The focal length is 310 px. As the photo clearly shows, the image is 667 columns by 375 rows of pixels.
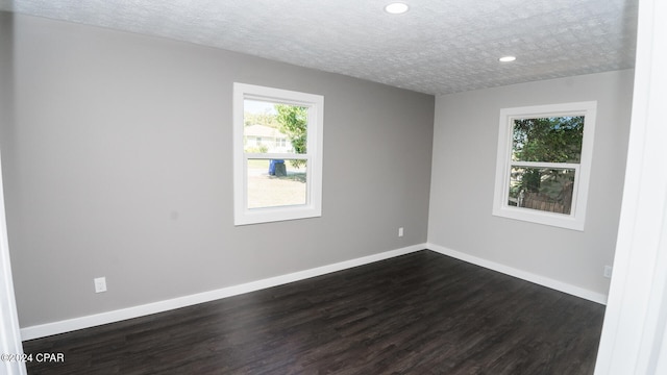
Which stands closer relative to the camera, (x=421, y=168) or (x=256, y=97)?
(x=256, y=97)

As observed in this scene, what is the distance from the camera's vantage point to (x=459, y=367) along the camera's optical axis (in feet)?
7.38

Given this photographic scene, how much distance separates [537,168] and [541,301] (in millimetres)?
1626

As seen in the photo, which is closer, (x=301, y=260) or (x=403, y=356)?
(x=403, y=356)

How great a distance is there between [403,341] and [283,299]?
4.18ft

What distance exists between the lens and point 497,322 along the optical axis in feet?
9.48

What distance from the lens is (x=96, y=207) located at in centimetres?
255

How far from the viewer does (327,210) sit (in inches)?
153

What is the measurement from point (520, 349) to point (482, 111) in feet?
9.91

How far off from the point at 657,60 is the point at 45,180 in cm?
334

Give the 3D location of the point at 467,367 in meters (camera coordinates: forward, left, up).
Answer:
(2.25, -0.97, -1.30)

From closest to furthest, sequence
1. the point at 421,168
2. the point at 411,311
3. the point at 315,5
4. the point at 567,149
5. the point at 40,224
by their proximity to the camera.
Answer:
the point at 315,5
the point at 40,224
the point at 411,311
the point at 567,149
the point at 421,168

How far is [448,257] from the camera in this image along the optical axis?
4668 mm

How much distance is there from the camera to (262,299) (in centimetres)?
319

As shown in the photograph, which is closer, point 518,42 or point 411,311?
point 518,42

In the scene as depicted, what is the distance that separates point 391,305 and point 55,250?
294 centimetres

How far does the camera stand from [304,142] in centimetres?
375

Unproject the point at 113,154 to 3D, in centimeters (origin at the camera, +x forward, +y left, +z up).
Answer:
(258, 183, 27)

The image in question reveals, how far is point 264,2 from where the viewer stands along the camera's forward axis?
78.5 inches

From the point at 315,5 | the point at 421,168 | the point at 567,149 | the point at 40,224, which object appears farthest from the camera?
the point at 421,168

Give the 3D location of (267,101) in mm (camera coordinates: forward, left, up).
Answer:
(3393, 722, 938)

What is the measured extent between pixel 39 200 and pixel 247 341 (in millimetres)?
1919

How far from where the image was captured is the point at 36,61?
2.28 m
